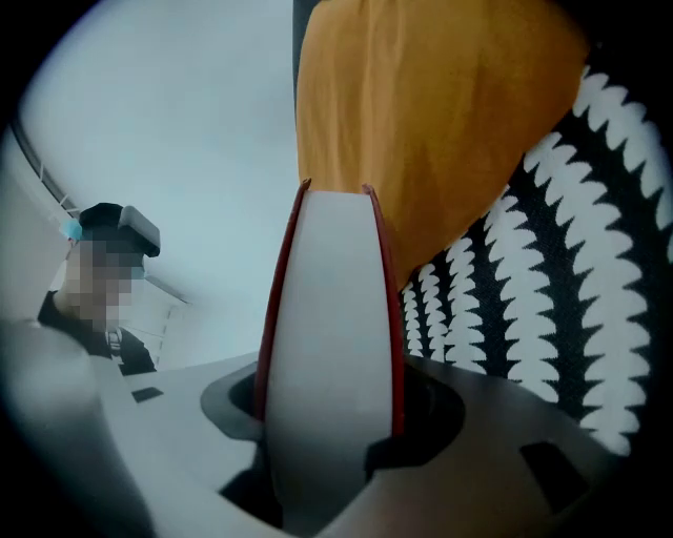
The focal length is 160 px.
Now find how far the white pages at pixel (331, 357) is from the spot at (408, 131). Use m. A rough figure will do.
around 0.15 meters
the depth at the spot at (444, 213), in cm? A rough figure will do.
around 13 centimeters
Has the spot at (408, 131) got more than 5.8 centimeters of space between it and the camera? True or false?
true
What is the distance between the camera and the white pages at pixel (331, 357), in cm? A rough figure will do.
around 7 centimeters
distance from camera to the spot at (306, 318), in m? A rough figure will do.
around 0.08 meters
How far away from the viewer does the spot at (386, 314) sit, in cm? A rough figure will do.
around 8 centimeters
